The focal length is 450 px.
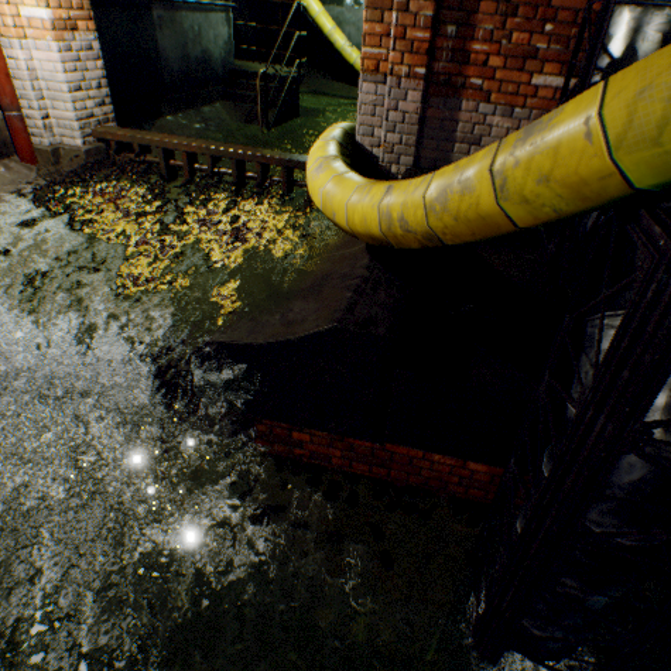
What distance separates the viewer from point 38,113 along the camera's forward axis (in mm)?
5195

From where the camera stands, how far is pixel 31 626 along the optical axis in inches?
237

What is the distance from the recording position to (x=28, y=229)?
15.0 ft

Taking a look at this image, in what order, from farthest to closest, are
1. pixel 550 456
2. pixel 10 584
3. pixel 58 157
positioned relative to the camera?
pixel 10 584, pixel 58 157, pixel 550 456

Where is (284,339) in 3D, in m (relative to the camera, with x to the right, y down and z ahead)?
(-0.32, 0.03, 3.05)

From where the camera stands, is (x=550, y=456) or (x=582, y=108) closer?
(x=582, y=108)

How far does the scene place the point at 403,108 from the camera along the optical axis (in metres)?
4.08

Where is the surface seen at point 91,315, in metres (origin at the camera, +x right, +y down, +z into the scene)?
(-2.09, -0.18, 4.13)

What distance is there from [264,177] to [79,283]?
224 centimetres

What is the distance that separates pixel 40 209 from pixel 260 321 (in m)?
3.10

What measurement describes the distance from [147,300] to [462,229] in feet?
10.2

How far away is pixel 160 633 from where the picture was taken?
19.1 feet

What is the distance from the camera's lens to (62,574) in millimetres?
6117

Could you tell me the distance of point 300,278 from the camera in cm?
394

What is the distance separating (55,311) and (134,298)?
0.64 m

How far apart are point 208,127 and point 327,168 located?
214 inches

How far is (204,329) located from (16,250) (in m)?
2.16

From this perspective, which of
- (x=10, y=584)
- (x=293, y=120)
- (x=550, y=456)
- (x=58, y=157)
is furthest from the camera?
(x=293, y=120)

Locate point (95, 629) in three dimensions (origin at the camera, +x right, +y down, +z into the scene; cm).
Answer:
(-293, 363, 593)

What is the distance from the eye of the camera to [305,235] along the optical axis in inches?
190

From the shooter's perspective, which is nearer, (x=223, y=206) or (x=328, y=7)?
(x=223, y=206)

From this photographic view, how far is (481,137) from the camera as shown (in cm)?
411

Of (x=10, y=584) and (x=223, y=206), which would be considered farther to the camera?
(x=10, y=584)
